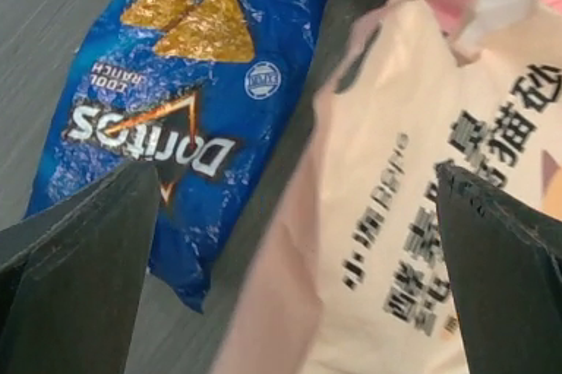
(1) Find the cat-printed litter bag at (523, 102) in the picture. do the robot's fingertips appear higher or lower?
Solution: Lower
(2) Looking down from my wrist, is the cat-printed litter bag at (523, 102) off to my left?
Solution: No
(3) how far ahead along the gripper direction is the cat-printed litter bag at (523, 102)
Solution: 10.7 cm
